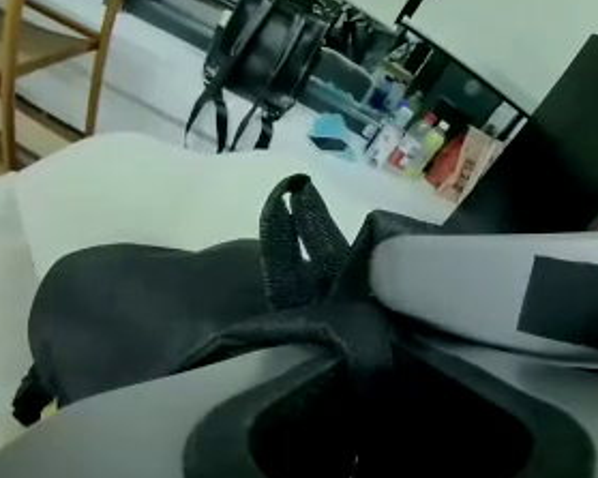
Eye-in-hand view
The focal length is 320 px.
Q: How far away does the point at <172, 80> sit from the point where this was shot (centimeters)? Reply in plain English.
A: The point at <172, 80> lies at roughly 73.1 centimeters from the camera.
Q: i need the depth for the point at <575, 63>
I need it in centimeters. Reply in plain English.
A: The point at <575, 63> is at a depth of 47.9 centimeters.
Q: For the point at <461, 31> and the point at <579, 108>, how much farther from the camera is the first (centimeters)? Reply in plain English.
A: The additional distance from the camera to the point at <461, 31>, beyond the point at <579, 108>, is 21.2 centimeters.
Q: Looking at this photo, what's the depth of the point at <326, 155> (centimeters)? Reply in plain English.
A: Looking through the camera, the point at <326, 155> is about 79.3 centimeters away.
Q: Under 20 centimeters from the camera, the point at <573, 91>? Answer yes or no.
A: no
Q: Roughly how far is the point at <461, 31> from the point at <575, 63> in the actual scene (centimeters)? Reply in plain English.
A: The estimated distance from the point at <575, 63> to the point at <461, 31> is 31.9 centimeters.
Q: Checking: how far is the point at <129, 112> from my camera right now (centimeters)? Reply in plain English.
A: Seen from the camera, the point at <129, 112> lies at a depth of 78.1 centimeters.
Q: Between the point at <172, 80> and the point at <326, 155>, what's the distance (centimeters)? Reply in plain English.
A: The distance of the point at <172, 80> from the point at <326, 155> is about 42.6 centimeters.
